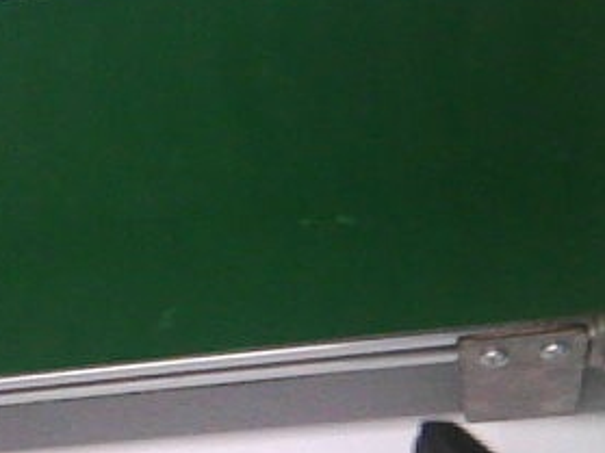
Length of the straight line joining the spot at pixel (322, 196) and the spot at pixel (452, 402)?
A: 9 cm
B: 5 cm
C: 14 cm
A
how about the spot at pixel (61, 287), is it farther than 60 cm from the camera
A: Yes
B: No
B
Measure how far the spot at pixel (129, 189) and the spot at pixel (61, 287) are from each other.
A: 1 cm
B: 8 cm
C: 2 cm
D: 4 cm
D
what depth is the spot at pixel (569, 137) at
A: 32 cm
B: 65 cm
A
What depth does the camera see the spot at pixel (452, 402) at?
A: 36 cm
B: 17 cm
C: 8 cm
A
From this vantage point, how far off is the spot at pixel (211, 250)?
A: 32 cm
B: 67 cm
A
